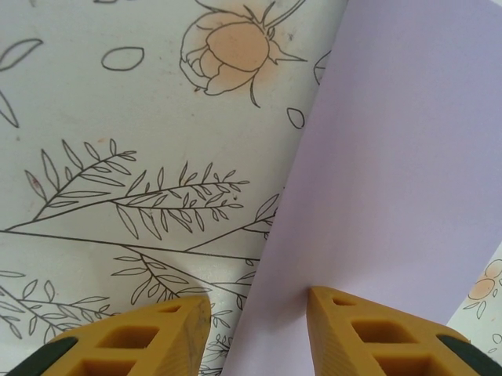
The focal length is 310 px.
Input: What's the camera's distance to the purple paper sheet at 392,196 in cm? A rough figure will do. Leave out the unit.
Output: 9
